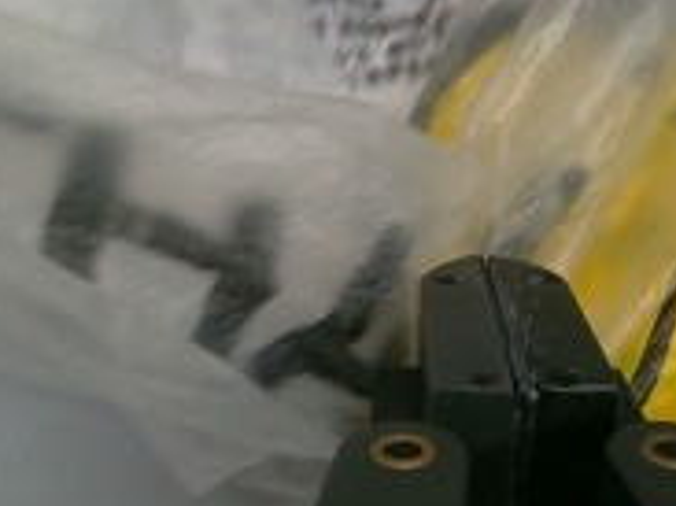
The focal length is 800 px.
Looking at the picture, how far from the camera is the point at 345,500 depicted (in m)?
0.066

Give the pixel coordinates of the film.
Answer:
(179, 241)

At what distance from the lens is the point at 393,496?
6.6 cm

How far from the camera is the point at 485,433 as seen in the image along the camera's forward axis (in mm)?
78

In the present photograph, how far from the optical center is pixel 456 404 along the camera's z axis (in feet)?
0.257

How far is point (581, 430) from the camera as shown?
3.04 inches
